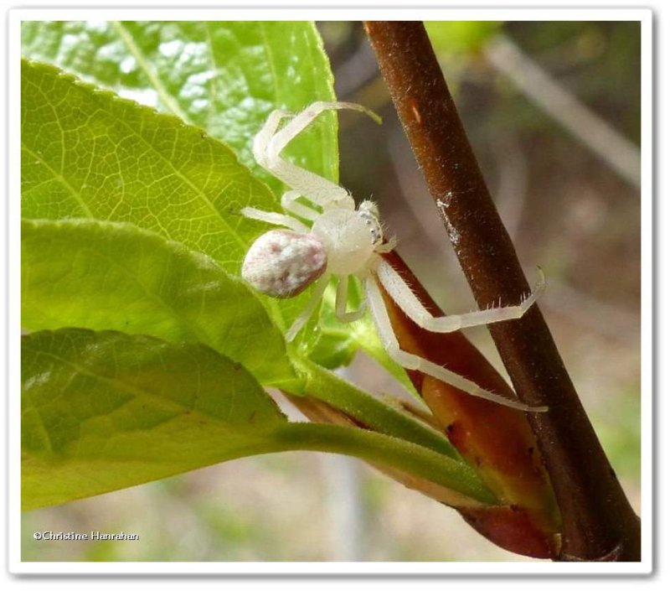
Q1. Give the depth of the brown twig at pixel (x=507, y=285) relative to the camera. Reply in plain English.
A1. The depth is 5.0cm.

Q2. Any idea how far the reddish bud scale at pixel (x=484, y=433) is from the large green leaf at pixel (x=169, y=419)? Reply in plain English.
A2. roughly 1.3cm

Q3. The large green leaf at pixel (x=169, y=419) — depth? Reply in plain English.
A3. The depth is 5.0cm.

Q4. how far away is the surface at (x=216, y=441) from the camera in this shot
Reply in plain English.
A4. It's about 5.1cm away.

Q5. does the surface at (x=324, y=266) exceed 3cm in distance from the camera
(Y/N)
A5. Y

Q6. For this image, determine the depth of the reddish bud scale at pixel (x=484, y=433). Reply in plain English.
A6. Depth: 5.2cm.

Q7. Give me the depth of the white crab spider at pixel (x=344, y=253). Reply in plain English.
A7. It's about 6.3cm away.

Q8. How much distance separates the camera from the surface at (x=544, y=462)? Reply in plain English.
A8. Looks like 5.1cm.

